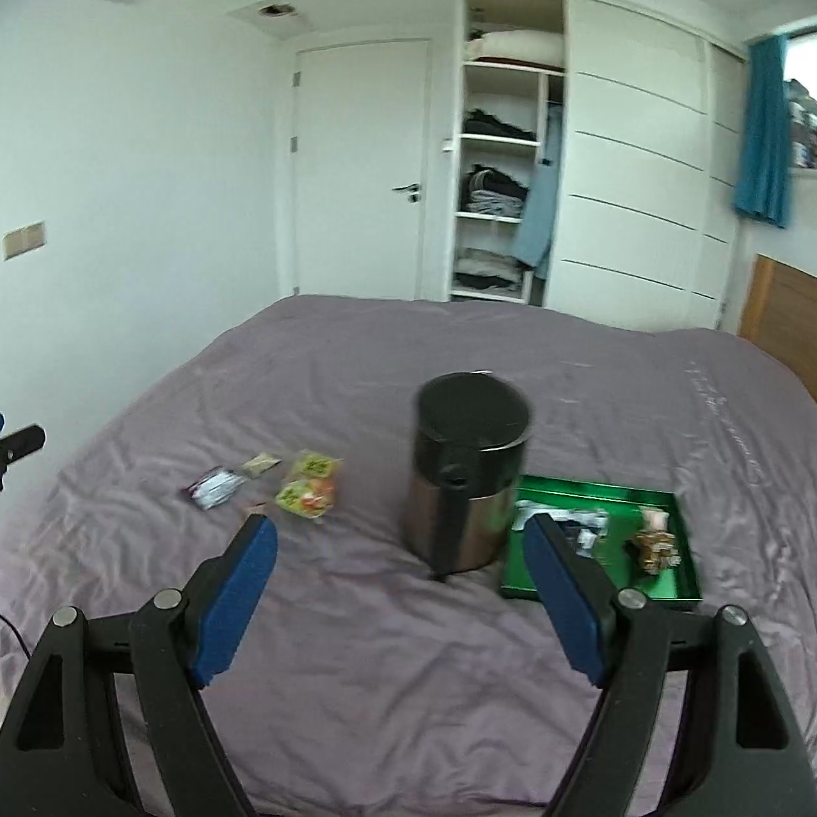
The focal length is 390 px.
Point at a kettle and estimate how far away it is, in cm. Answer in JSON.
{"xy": [473, 422], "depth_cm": 40.5}
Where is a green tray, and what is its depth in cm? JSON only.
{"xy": [675, 587], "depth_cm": 43.1}
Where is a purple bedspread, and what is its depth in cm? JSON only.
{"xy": [377, 688], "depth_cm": 33.8}
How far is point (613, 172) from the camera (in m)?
1.262
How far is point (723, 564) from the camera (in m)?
0.438
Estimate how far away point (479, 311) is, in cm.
131.1
